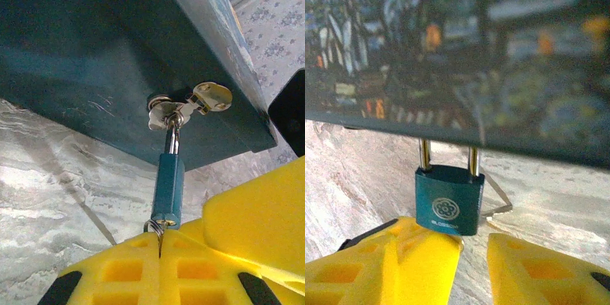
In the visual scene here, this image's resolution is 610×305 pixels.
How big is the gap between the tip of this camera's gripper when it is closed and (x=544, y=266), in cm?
3.7

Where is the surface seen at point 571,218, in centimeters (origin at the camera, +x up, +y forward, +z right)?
(-2.7, 10.3, 4.6)

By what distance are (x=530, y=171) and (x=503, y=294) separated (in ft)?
0.170

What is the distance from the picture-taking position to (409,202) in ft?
0.573

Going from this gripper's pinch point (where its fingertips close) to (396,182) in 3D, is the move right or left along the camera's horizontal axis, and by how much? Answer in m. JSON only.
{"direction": "left", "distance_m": 0.039}

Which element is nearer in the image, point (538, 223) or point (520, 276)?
point (520, 276)

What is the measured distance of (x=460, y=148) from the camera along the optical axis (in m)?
0.132

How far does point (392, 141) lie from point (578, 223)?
122 mm

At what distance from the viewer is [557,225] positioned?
0.108 metres

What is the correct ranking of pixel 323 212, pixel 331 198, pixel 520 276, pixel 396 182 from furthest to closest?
pixel 323 212, pixel 331 198, pixel 396 182, pixel 520 276

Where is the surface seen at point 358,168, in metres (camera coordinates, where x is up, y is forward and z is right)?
(-0.014, 0.214, -0.088)

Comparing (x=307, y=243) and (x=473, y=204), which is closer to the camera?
(x=473, y=204)

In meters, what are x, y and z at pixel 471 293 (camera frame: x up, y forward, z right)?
(-0.088, 0.154, 0.009)

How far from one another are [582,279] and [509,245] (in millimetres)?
24

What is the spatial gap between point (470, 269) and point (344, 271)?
9.7cm

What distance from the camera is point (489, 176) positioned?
0.124 m

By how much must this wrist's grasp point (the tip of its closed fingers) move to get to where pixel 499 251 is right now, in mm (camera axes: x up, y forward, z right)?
(5, -15, 19)

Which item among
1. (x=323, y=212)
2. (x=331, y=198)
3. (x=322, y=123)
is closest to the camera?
(x=322, y=123)

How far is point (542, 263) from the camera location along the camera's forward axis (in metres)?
0.074

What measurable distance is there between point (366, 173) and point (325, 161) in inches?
3.38

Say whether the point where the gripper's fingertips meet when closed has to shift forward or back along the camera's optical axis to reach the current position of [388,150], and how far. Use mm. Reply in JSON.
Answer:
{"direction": "forward", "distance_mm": 84}

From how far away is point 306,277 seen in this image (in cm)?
6.0

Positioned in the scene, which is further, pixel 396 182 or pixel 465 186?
pixel 396 182

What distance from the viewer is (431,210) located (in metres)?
0.098

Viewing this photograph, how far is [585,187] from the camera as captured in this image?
0.317 ft

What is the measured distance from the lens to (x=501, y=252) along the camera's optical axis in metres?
0.076
